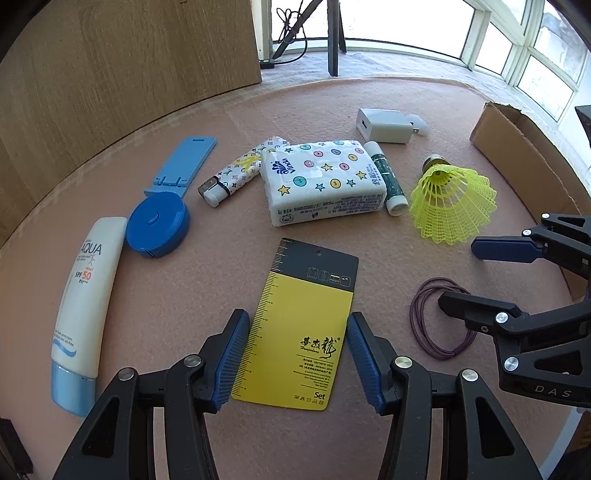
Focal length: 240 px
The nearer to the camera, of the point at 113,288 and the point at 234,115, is the point at 113,288.
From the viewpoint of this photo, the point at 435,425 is 3.4 inches away.
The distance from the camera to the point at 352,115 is 9.0 inches.
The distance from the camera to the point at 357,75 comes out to 12.1 inches.
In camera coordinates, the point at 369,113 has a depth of 7.5 inches.
